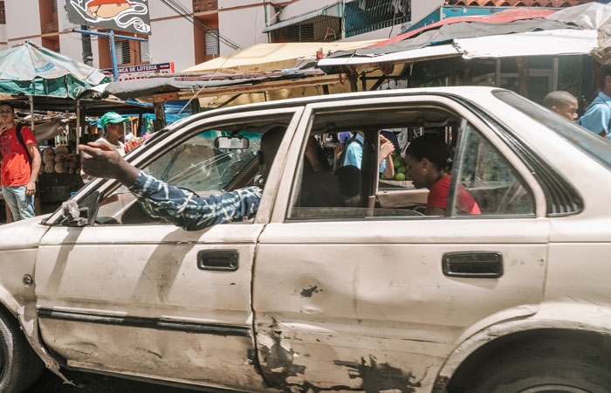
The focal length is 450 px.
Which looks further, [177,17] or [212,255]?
[177,17]

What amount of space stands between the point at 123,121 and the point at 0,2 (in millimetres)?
21489

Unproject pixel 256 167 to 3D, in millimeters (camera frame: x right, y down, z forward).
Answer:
(-392, -233, 3590)

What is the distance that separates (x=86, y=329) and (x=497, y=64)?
6834mm

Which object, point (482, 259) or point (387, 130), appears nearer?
point (482, 259)

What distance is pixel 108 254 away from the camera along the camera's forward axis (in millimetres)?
2166

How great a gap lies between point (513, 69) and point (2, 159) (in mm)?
7657

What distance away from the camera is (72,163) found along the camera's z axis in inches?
354

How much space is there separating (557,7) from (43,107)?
10006 mm

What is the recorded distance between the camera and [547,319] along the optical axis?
1543mm

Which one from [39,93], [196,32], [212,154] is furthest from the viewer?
[196,32]

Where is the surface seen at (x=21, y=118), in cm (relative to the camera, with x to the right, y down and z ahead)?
(-736, -202, 1170)

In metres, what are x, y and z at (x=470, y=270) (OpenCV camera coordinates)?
(0.60, 0.27, 1.64)

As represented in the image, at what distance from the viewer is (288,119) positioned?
7.15 feet

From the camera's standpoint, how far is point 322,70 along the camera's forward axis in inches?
231

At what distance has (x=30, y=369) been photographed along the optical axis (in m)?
2.56

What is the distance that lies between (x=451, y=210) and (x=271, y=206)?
771 mm

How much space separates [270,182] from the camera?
206cm

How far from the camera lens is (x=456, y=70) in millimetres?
6820

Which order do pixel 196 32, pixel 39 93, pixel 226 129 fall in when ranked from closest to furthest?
pixel 226 129, pixel 39 93, pixel 196 32

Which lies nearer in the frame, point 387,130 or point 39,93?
point 387,130

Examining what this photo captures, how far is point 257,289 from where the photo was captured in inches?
75.4

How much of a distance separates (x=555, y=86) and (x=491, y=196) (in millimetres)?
6667
